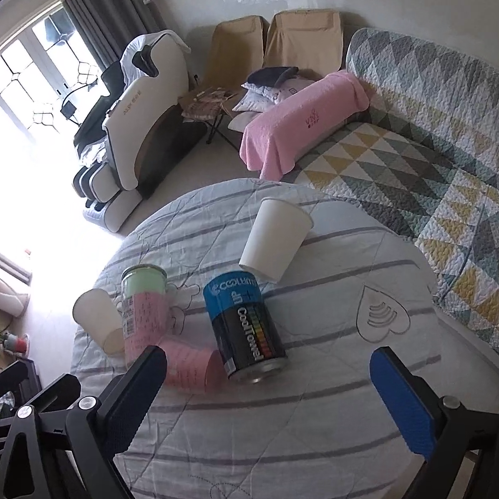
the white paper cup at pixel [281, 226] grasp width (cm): 6
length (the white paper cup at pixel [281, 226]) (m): 0.09
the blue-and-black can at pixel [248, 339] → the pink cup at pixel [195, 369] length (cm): 7
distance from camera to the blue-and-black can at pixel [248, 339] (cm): 23
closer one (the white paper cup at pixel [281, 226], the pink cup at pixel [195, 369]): pink cup
